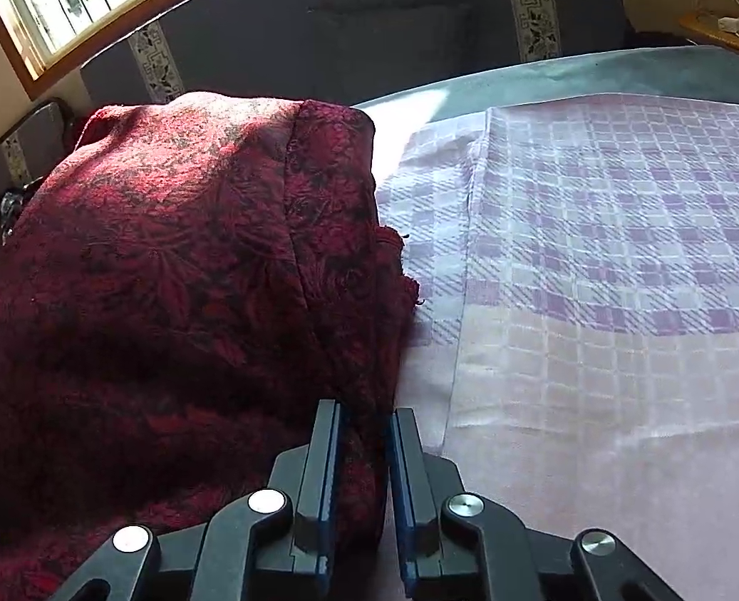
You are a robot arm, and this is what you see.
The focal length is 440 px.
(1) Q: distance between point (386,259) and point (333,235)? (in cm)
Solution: About 2.4cm
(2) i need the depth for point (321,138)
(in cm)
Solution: About 18.2cm
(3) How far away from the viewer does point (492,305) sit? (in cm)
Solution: About 14.8cm
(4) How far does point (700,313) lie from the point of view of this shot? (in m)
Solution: About 0.134m
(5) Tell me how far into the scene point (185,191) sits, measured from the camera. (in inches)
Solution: About 6.2in
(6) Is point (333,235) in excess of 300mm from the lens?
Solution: Nope
